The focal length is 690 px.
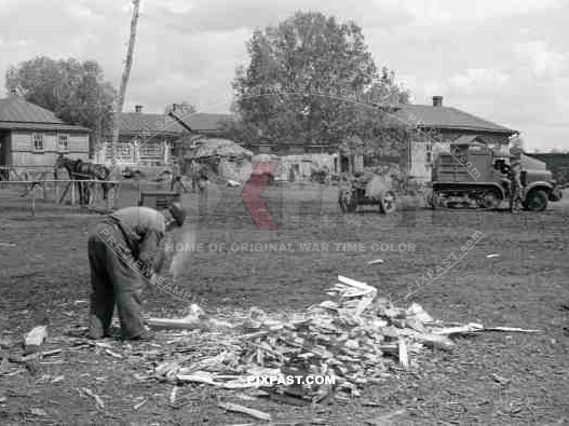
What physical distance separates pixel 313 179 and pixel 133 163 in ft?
29.9

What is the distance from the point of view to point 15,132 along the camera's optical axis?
44.0 meters

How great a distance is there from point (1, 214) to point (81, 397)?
16282mm

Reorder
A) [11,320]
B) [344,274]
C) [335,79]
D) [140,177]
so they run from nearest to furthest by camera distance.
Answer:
[11,320], [344,274], [140,177], [335,79]

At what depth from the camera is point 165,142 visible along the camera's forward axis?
38.9m

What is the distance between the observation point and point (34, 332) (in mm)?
6951

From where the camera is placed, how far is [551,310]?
8.65m

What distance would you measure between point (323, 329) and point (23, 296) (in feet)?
15.1

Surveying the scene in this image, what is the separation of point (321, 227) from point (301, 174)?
57.2ft

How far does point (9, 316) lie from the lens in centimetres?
807

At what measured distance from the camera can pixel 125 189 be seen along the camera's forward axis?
26351mm

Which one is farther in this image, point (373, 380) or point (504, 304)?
point (504, 304)

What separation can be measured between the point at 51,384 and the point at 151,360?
3.09 feet

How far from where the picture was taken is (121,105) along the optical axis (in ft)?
89.9

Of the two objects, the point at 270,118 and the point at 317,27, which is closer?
the point at 270,118

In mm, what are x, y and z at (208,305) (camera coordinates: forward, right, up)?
(8660, -953, -1171)

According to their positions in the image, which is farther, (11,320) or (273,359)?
(11,320)

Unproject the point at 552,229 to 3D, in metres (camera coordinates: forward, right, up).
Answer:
(18.17, 7.07, -0.43)

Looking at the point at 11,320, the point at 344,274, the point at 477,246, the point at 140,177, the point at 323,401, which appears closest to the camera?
the point at 323,401

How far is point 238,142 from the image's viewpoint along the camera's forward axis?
3198cm

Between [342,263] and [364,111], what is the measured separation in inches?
1043

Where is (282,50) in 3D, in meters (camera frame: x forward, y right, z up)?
(38.87, -0.12, 9.23)

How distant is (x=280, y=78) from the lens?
125 ft
